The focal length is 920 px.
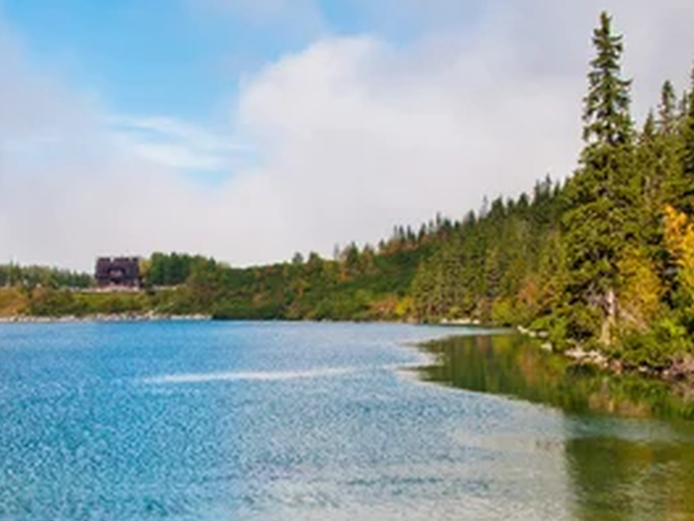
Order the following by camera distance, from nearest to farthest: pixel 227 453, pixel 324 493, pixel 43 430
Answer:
pixel 324 493 → pixel 227 453 → pixel 43 430

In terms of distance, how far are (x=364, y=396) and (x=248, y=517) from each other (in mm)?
34180

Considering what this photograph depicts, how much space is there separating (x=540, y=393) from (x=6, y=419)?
108 ft

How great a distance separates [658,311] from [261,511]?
179ft

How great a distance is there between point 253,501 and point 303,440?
12.7 m

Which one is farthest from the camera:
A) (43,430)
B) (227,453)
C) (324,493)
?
(43,430)

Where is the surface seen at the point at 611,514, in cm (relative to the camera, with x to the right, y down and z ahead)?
(767, 741, 2669)

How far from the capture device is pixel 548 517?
86.9 ft

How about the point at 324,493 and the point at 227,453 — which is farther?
the point at 227,453

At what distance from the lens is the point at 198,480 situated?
109 ft

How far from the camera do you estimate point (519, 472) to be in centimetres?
3343

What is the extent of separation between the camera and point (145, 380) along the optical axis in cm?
7665

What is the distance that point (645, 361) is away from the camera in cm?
7181

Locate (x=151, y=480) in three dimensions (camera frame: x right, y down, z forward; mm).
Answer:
(-7194, 8070, 33249)

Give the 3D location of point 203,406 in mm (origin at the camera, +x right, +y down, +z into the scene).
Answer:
(-8882, 9065, 56380)

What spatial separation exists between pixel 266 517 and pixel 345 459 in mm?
10049

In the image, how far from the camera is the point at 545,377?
231 ft

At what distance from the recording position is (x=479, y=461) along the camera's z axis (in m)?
35.7

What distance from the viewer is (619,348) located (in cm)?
7689

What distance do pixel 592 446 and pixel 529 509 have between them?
487 inches

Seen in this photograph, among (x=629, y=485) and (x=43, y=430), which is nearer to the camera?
(x=629, y=485)

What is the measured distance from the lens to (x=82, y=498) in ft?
99.2
